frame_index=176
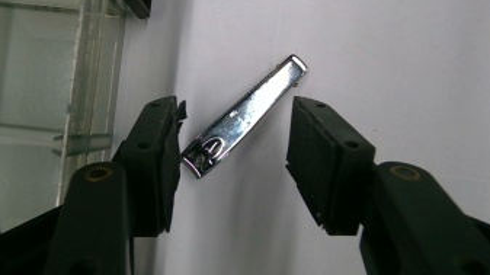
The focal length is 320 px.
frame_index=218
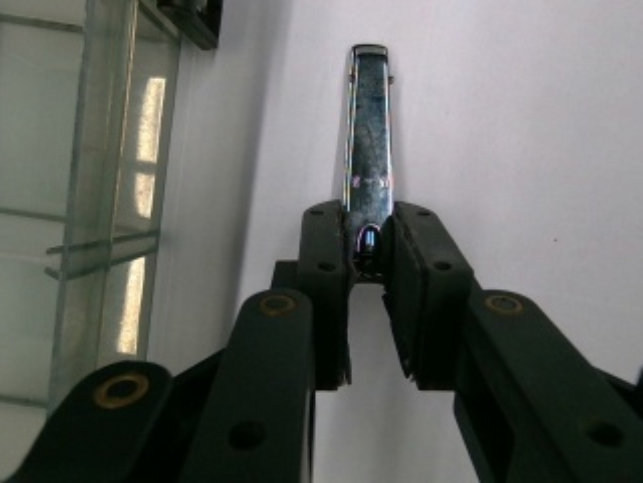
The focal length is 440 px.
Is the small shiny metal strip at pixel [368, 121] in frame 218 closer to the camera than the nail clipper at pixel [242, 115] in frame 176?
yes

